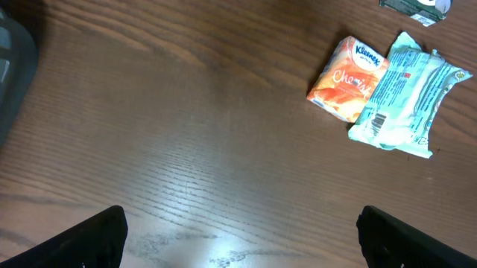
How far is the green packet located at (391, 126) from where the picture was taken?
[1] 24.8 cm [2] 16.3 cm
1
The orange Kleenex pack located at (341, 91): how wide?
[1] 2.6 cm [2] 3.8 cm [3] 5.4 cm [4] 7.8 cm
3
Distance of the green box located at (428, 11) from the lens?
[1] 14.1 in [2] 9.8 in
2
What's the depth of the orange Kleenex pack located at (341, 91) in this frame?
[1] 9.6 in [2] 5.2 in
1
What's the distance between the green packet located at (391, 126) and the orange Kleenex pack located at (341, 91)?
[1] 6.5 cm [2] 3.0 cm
1
